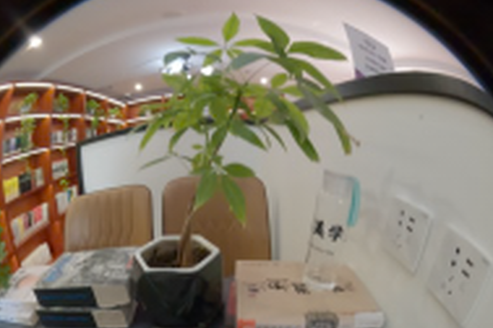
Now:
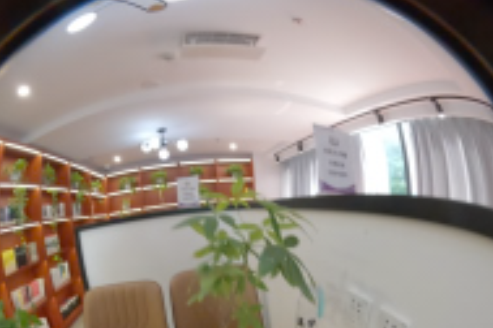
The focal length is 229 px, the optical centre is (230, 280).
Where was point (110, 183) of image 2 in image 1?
[130, 110]
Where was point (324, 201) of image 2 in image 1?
[362, 86]
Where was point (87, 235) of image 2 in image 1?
[89, 149]
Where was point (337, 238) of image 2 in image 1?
[379, 128]
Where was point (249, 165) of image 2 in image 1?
hidden
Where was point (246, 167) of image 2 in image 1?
hidden
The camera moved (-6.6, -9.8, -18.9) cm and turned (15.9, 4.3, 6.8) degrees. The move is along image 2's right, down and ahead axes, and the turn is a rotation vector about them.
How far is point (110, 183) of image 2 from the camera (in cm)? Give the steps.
Same point in image 1: (130, 110)
Lens distortion: too large to triangulate
Depth ≈ 417.5 cm
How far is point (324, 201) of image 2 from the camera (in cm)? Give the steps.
Same point in image 1: (362, 86)
Lens distortion: too large to triangulate
Depth ≈ 52.5 cm
